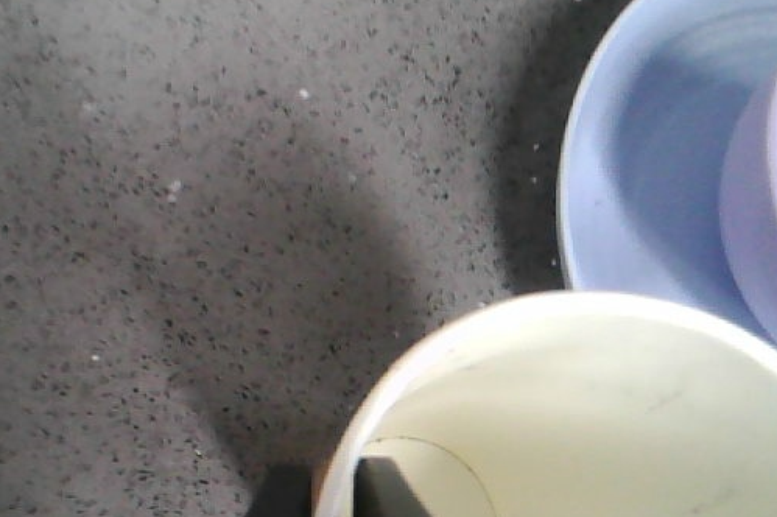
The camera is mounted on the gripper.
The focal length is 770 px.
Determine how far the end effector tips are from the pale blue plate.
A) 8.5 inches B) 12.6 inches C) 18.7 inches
A
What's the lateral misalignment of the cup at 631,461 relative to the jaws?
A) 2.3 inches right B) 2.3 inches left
A
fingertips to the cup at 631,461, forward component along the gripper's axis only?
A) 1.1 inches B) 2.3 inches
A
